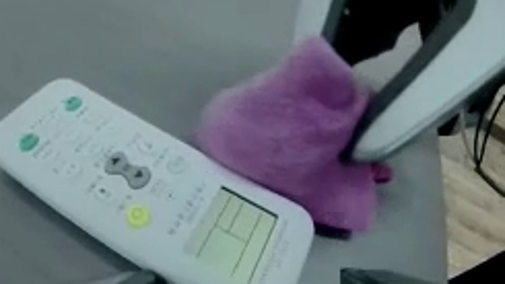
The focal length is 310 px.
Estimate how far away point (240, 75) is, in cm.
20.0
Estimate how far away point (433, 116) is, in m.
0.097
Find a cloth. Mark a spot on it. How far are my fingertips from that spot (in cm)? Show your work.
Where the fingertips would meet: at (265, 267), depth ≈ 11.0 cm
Cloth: at (287, 134), depth ≈ 10.2 cm
Ahead = object depth - fingertip depth = 10.2 - 11.0 = -0.8 cm
Right of the fingertips ≈ 0.7 cm
Down from the fingertips ≈ -5.0 cm
Distance = sqrt(ahead^2 + right^2 + down^2) = sqrt((-0.8)^2 + 0.7^2 + (-5.0)^2) = 5.1 cm
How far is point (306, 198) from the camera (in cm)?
11.6
